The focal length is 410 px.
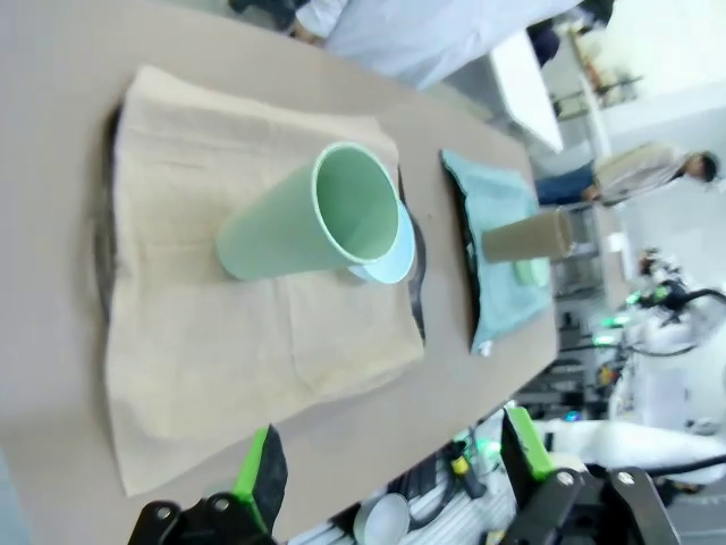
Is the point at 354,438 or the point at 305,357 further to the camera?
the point at 354,438

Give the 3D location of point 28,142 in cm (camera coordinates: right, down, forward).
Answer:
(-27.0, -11.0, 24.1)

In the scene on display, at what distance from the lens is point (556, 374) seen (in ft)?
8.81

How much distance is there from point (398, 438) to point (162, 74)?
0.52 metres

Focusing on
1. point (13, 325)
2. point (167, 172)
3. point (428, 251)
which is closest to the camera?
point (13, 325)

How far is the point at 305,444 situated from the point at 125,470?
0.642 ft

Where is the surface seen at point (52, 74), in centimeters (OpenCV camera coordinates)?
(-27.0, -17.8, 25.4)

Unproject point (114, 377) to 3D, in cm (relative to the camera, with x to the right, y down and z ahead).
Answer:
(-18.2, 7.2, 25.8)

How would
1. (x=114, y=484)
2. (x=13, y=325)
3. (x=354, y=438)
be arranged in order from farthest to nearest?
(x=354, y=438) > (x=114, y=484) > (x=13, y=325)

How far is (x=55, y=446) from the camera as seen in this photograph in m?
0.23

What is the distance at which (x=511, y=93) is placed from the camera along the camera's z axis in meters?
1.27

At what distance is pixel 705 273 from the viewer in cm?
356.5

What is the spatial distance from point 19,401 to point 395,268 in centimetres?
39.5

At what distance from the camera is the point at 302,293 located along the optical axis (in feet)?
1.41

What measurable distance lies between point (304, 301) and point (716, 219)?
509.2 centimetres

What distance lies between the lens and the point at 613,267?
2222 millimetres

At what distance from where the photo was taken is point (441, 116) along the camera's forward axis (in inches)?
28.16

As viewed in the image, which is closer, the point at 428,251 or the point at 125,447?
the point at 125,447

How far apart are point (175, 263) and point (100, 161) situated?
0.369ft

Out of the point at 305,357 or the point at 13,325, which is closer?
the point at 13,325

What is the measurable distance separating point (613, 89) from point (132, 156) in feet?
16.01

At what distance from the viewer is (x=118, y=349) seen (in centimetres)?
26.6

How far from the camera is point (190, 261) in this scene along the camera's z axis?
34.1 cm
